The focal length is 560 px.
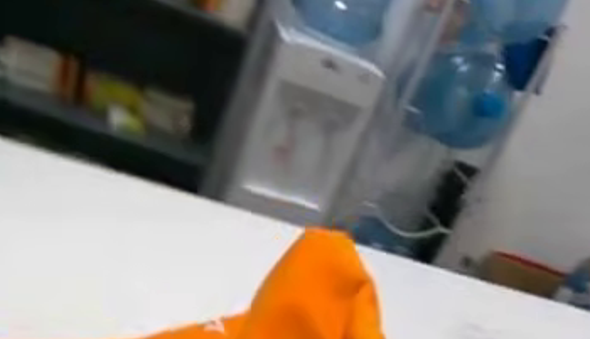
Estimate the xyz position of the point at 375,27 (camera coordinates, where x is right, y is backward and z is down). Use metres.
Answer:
(0.223, -1.569, -0.384)

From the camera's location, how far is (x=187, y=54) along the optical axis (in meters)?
1.79

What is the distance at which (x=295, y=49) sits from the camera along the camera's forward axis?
144.1 cm

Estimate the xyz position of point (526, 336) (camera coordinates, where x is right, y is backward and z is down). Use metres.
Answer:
(0.276, -0.626, 0.197)

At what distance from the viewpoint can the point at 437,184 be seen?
2.01 m

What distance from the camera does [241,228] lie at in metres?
0.62

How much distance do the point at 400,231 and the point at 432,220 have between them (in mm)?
162

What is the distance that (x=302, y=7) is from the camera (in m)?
1.54

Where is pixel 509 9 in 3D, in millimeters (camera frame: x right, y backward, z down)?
(554, -1447, -409)

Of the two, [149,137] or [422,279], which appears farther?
[149,137]

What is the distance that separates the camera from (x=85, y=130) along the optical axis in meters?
1.54

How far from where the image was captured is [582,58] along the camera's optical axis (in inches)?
75.83

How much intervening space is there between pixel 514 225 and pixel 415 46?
0.89 metres

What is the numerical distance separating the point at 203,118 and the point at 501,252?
4.248 feet

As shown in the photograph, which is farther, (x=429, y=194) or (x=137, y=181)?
(x=429, y=194)

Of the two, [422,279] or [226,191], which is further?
[226,191]

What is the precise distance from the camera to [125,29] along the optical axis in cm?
174.6

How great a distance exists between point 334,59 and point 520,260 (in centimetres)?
127.3

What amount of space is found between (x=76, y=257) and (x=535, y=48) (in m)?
1.47

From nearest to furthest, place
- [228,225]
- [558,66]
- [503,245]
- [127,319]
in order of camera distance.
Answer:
1. [127,319]
2. [228,225]
3. [558,66]
4. [503,245]

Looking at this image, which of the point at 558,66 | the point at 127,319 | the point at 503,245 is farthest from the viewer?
the point at 503,245

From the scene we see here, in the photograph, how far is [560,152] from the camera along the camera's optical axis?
2.06m

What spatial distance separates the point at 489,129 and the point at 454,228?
390mm
